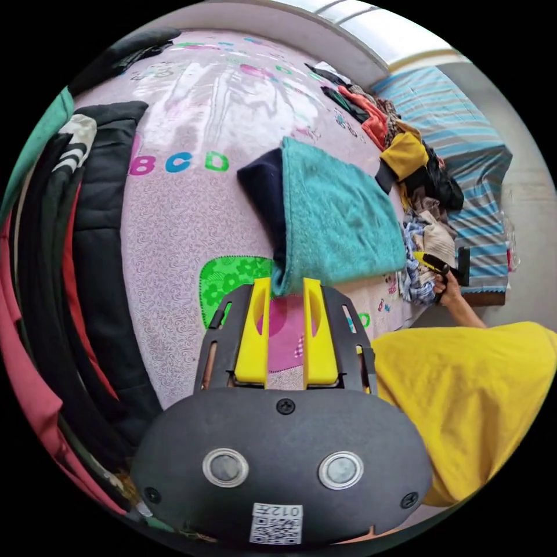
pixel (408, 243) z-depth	19.3 inches
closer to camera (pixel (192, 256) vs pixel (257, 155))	pixel (192, 256)
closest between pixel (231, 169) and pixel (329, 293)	pixel (329, 293)
